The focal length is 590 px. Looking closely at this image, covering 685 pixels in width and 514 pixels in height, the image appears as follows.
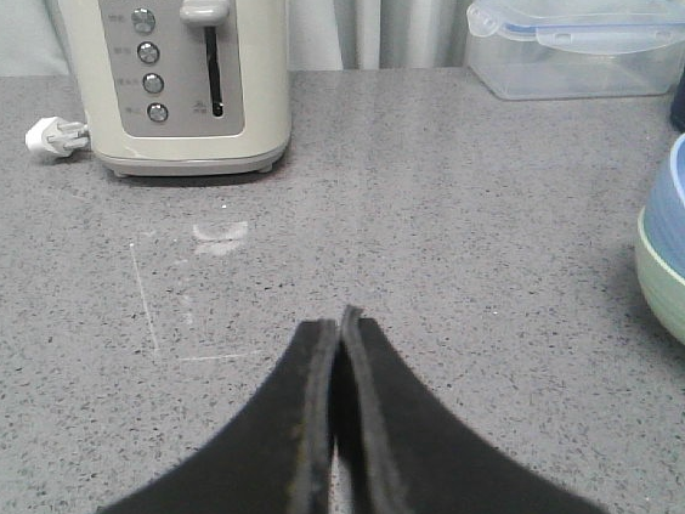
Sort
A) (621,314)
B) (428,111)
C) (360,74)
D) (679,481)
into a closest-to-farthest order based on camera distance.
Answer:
(679,481) → (621,314) → (428,111) → (360,74)

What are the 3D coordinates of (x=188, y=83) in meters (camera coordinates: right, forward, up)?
(-0.103, 0.392, 0.116)

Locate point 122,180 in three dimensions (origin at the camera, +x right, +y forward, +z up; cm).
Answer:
(-16.9, 45.4, 5.9)

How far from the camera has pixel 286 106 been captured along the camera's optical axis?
17.36 inches

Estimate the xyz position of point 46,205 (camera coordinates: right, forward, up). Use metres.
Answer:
(-0.210, 0.423, 0.036)

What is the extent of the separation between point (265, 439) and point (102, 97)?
38.0 cm

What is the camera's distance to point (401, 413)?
8.3 cm

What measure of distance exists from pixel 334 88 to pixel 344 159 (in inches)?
6.36

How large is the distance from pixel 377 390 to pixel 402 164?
16.10 inches

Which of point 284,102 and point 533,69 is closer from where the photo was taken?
point 284,102

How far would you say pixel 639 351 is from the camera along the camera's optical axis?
32.5 centimetres

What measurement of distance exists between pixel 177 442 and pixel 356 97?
41.8cm

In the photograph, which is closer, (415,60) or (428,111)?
(428,111)

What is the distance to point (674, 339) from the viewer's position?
1.093ft

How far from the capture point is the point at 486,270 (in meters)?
0.38

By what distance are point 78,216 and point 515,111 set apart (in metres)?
0.41

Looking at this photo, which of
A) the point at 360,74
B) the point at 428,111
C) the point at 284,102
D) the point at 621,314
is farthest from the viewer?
the point at 360,74

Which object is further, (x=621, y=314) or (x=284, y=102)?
(x=284, y=102)

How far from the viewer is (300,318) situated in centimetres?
33.6

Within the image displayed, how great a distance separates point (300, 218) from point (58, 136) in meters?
0.20

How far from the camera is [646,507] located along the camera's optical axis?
255mm

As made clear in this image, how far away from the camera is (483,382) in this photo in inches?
12.01

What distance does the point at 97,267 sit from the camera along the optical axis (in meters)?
0.37
